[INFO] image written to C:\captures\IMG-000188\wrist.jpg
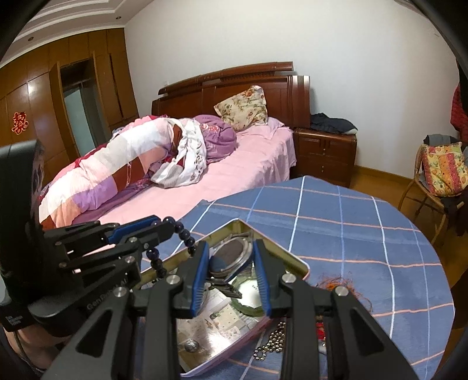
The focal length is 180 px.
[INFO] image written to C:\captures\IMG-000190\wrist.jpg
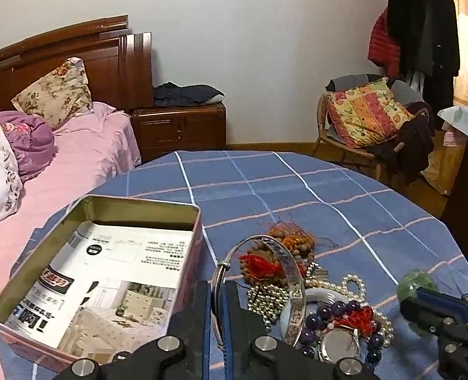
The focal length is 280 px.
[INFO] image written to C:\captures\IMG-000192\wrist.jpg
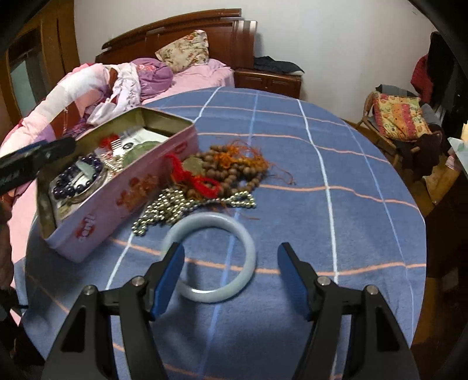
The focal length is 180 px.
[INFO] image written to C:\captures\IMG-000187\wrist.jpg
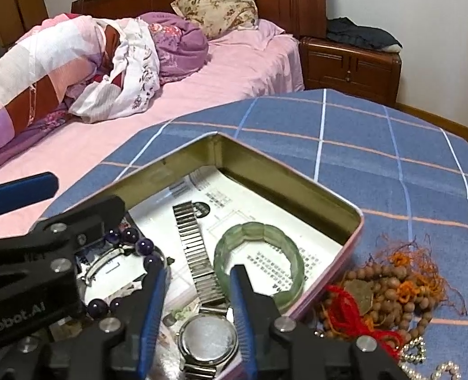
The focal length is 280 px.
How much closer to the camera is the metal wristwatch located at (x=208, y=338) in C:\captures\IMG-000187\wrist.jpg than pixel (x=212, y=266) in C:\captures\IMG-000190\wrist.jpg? 13.8 centimetres
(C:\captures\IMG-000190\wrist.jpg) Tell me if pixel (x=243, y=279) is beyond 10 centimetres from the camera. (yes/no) yes
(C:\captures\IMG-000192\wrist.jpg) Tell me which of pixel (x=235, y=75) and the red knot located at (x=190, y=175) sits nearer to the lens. the red knot located at (x=190, y=175)
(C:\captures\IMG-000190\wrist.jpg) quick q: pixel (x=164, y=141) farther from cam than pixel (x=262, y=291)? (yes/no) yes
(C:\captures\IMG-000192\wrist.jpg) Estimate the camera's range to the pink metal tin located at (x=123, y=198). about 14.5 centimetres
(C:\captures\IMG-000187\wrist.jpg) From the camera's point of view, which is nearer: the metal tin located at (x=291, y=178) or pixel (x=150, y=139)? the metal tin located at (x=291, y=178)
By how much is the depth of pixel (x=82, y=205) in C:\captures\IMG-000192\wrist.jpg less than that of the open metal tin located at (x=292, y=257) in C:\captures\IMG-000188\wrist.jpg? 10.6 centimetres
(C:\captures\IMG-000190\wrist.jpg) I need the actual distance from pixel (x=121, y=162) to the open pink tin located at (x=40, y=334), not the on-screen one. about 101.4 centimetres
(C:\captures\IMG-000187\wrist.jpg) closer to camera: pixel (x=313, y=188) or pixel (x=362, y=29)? pixel (x=313, y=188)
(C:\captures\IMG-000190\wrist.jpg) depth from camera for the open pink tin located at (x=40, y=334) about 16.9 centimetres
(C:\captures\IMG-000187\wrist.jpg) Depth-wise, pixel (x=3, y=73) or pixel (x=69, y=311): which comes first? pixel (x=69, y=311)
